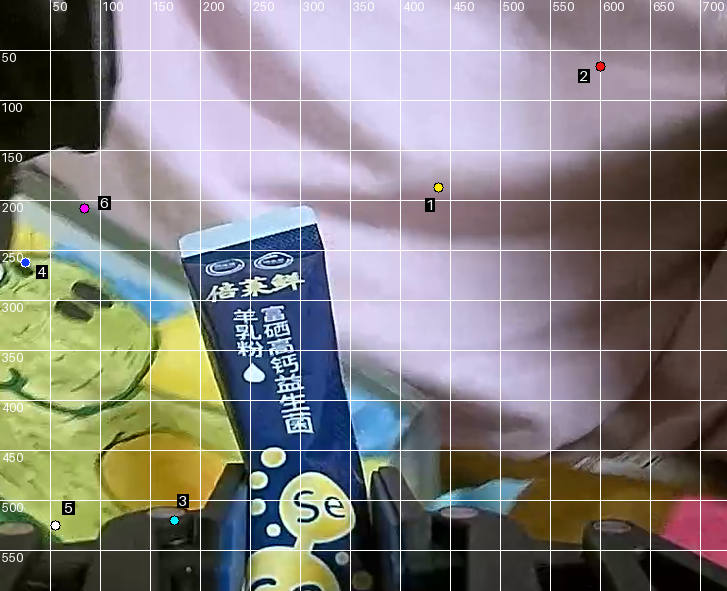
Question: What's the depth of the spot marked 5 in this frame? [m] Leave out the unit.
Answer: 0.198

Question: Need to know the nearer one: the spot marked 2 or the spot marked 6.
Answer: spot marked 6

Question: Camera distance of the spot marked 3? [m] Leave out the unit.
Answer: 0.098

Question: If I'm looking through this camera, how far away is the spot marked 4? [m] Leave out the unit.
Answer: 0.341

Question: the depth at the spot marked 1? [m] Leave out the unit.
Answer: 0.409

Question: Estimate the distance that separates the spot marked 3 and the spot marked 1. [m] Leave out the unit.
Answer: 0.334

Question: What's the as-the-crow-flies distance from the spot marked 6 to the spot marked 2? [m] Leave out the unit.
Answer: 0.349

